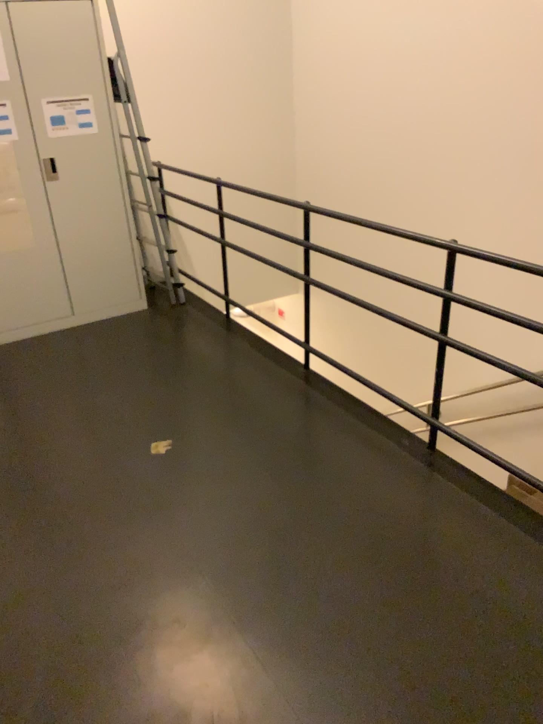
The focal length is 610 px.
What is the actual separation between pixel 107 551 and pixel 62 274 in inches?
88.3

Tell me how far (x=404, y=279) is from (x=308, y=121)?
2.78 m

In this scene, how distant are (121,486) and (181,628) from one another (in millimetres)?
768

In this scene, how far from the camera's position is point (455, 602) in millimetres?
1824

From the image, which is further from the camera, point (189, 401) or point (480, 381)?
point (480, 381)

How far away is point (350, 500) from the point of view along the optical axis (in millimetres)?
2275

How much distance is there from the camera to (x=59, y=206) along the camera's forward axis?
3.68m

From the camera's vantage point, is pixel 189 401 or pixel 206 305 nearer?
pixel 189 401

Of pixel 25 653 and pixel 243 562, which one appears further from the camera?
pixel 243 562

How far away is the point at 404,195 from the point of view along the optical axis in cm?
401

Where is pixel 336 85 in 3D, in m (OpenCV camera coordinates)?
(0.47, -1.91, 4.30)

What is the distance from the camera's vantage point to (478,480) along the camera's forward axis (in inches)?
91.7

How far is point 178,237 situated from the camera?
466 cm

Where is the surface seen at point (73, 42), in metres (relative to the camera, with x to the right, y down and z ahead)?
(-1.11, -1.76, 3.43)

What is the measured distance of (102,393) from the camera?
314 cm

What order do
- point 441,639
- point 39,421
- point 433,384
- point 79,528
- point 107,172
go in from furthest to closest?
point 107,172
point 39,421
point 433,384
point 79,528
point 441,639

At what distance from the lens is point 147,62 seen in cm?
414

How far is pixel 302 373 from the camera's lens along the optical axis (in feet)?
10.3

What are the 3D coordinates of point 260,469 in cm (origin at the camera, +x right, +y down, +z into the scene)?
(-4, 47, 248)

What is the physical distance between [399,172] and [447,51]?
0.79 meters

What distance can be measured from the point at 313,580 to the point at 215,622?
34cm

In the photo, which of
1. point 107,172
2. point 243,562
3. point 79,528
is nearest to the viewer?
point 243,562

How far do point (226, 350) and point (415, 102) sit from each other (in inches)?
75.5
